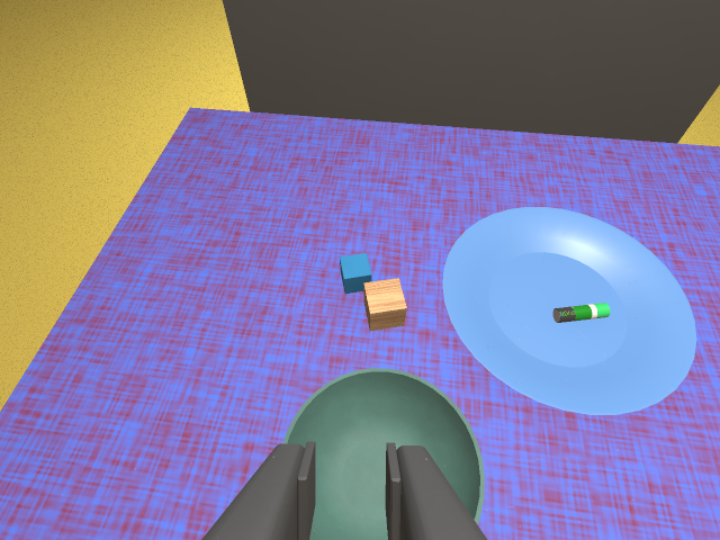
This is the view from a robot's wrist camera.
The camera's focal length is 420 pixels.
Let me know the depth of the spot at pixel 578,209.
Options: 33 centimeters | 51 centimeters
51 centimeters
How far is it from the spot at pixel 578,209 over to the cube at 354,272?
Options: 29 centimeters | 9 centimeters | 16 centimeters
29 centimeters
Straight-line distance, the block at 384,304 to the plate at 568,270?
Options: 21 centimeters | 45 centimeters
21 centimeters
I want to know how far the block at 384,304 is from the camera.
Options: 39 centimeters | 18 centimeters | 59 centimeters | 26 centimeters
39 centimeters
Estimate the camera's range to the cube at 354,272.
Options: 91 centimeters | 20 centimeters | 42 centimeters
42 centimeters
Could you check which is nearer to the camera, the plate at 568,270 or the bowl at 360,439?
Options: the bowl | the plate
the bowl
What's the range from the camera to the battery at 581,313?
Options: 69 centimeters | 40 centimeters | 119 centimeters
40 centimeters
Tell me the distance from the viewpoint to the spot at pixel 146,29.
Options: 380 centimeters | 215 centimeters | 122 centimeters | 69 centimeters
215 centimeters
